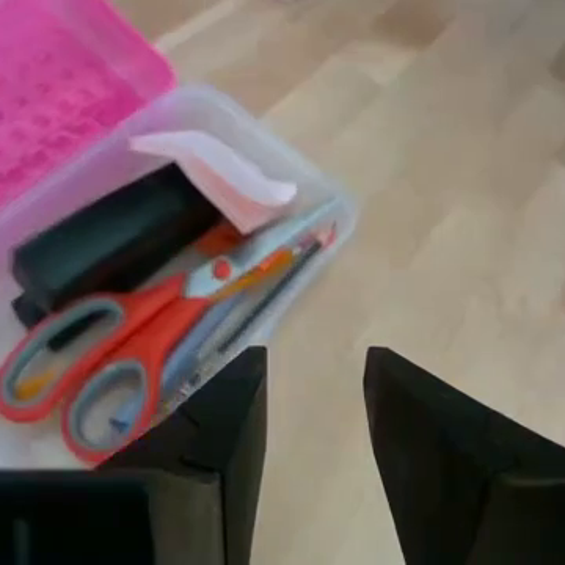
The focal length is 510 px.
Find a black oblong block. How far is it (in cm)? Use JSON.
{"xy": [109, 244], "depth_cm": 21.6}
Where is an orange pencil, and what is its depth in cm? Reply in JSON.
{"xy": [280, 262], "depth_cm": 26.4}
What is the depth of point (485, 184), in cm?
37.5
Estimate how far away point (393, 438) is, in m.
0.085
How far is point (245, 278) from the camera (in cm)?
25.2
